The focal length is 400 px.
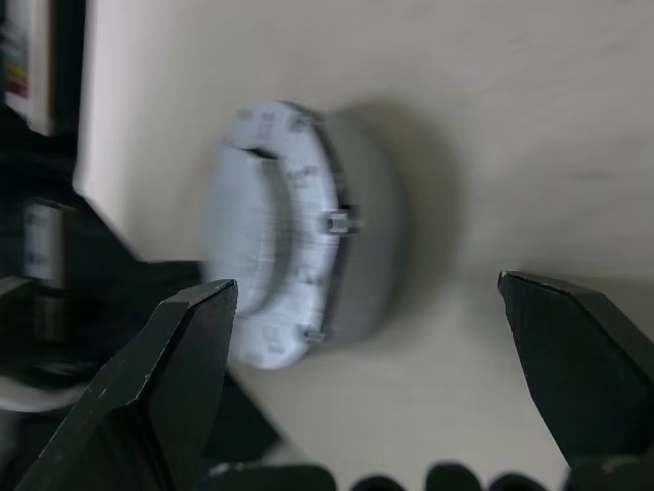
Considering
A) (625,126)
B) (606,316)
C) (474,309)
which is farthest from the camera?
(474,309)

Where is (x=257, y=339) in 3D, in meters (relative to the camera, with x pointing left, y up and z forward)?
(0.024, -0.033, 0.143)

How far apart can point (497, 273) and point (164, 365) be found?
9.1cm

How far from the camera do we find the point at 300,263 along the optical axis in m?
0.12

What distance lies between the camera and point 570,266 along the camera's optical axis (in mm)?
101

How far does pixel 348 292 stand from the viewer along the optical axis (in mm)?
122

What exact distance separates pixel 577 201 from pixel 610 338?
4.7 centimetres

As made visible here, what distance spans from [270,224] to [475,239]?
61 mm

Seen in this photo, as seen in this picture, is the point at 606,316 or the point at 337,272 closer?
the point at 606,316

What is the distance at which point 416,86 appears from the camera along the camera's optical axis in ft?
0.44

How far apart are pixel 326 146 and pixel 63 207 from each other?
124 mm

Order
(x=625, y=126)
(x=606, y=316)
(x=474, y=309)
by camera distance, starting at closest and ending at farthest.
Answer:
(x=606, y=316) → (x=625, y=126) → (x=474, y=309)

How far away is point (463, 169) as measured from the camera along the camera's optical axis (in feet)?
0.40

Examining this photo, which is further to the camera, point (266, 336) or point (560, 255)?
point (266, 336)

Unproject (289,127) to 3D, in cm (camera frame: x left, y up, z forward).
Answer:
(1.1, 3.7, 12.4)

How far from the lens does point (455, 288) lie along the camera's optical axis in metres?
0.12

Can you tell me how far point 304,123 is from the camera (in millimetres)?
119

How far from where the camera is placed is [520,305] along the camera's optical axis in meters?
0.09

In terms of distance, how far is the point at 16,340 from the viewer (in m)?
0.17

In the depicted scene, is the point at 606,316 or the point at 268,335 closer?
the point at 606,316

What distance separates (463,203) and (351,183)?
0.115 ft

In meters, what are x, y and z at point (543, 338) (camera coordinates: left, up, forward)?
(-0.045, -0.019, 0.083)

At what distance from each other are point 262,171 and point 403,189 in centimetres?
4.7
